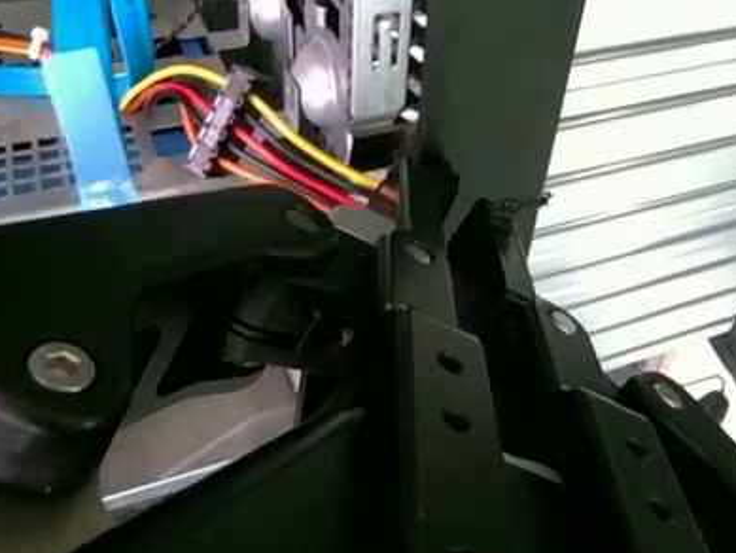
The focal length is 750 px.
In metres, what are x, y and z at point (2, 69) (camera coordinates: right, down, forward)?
(-0.105, -0.059, 0.214)

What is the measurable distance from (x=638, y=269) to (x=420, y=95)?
42.5 centimetres

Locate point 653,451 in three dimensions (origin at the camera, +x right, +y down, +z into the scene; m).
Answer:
(0.037, 0.022, 0.095)

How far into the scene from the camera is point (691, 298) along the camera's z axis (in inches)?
23.09

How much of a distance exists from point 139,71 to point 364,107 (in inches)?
2.65

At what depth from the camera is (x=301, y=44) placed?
21.4cm

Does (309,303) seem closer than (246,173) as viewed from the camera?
Yes

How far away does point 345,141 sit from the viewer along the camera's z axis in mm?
162

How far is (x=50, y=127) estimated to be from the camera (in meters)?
0.20

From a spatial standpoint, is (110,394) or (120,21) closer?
(110,394)

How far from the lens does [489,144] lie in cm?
16.5

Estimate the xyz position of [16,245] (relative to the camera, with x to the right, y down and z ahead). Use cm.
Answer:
(-3.9, -0.3, 8.4)

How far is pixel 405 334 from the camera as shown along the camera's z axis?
3.77 inches

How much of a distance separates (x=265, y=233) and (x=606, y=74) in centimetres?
34.3

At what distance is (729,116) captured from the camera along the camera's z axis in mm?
461

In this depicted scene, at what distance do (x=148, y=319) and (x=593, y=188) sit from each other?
0.41 metres

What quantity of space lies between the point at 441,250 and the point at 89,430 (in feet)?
0.24

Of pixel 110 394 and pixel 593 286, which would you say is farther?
pixel 593 286

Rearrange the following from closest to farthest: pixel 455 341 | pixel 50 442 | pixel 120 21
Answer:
pixel 50 442 < pixel 455 341 < pixel 120 21

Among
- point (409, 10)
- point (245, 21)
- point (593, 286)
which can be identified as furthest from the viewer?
point (593, 286)

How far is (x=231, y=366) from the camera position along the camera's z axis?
11.8 centimetres

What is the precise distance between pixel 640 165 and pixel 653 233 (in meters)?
0.07

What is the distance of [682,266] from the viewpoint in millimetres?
551
